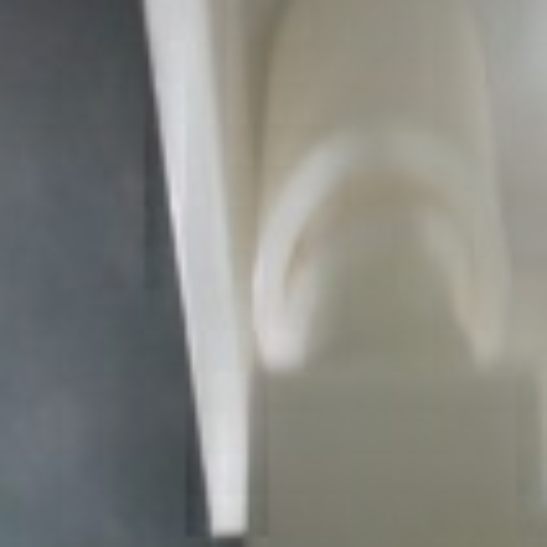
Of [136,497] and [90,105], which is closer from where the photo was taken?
[90,105]

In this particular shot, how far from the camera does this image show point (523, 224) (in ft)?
0.439

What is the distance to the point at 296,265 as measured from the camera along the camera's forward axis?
0.098 metres

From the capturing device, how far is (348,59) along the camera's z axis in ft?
0.336

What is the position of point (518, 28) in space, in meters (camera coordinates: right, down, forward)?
(0.037, -0.021, 0.120)

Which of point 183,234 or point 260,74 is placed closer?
point 183,234

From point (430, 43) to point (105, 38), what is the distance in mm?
51

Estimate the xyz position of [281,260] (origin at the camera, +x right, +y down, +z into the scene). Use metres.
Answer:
(0.001, -0.001, 0.100)

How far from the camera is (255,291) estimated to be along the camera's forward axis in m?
0.104

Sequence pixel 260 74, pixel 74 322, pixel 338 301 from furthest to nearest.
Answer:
pixel 74 322 → pixel 260 74 → pixel 338 301

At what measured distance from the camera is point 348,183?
3.82 inches

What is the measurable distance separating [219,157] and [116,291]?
0.057m

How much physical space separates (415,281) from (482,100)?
28 millimetres

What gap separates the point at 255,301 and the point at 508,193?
50mm

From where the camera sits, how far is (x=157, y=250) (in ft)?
0.469

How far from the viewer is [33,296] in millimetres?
149

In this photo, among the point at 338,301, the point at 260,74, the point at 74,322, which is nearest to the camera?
the point at 338,301

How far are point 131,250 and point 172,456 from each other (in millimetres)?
31

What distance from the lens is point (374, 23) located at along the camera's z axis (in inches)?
4.10

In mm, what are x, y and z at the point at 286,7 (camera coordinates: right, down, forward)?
(2, -21, 118)

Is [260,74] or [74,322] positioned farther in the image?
[74,322]

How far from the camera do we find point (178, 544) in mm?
175
